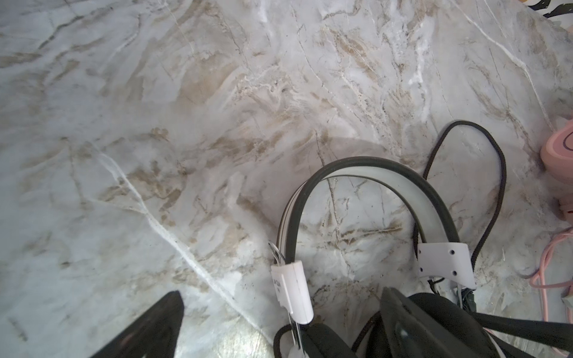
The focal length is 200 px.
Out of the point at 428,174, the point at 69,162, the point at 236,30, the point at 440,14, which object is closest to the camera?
the point at 69,162

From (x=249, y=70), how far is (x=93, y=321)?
8.64 inches

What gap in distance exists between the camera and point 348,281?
0.655 ft

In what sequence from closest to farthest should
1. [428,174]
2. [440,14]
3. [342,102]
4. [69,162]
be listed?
1. [69,162]
2. [342,102]
3. [428,174]
4. [440,14]

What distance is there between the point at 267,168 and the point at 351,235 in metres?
0.107

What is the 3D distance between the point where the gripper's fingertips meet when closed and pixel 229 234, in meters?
0.090

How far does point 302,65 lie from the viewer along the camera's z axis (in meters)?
0.205

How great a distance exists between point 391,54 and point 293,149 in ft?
0.575

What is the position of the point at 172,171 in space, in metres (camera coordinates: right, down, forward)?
(-0.089, -0.013, 0.162)

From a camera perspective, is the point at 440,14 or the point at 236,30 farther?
the point at 440,14

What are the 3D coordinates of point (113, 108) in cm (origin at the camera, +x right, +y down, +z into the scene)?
(-12.9, -5.7, 15.4)

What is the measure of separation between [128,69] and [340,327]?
280mm

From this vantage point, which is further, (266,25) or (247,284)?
(266,25)

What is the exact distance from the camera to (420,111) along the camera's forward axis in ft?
0.815

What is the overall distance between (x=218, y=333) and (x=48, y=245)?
13.2 centimetres

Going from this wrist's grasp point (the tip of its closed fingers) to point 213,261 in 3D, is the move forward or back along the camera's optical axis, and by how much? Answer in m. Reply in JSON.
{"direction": "forward", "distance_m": 0.071}

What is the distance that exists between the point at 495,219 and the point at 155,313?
390 millimetres

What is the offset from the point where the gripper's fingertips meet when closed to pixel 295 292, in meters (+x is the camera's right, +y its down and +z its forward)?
(0.009, 0.012, 0.037)

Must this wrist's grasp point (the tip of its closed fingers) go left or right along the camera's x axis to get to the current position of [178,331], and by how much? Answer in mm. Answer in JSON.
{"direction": "left", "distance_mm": 45}

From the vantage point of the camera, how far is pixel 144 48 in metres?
0.163

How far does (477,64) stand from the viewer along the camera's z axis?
0.290 metres

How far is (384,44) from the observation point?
240mm

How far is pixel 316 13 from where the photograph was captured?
0.705ft

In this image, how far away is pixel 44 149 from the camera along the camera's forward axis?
14.0cm

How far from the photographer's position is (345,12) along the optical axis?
22.7cm

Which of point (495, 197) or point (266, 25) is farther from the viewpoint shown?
point (495, 197)

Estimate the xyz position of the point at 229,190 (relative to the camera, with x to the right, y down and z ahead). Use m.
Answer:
(-0.046, 0.002, 0.174)
